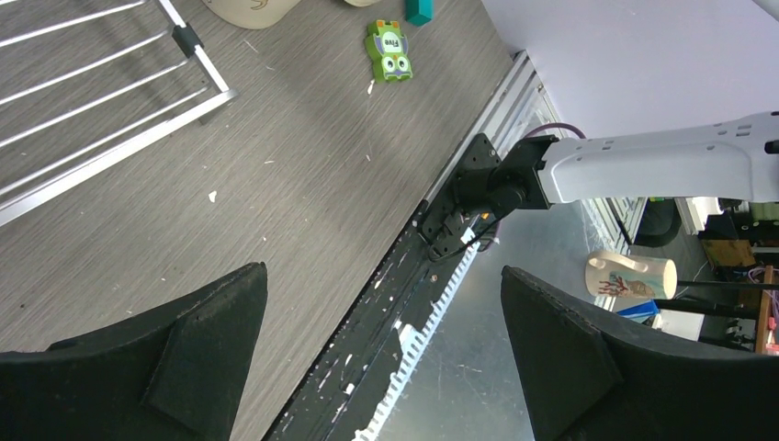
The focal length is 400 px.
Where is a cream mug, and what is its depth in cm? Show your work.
Location: (620, 276)
Endpoints: (629, 297), (632, 255)
Size in pixels = √((632 - 629)² + (297 - 255)²) = 42 px
Real size ≈ 8.3 cm
Distance from the camera = focal length · real size / size in pixels = 400 · 8.3 / 42 = 79.0 cm
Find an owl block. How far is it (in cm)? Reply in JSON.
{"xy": [385, 40], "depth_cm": 47.4}
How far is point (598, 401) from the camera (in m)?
0.079
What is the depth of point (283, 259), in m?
0.407
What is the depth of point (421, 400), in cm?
52.3
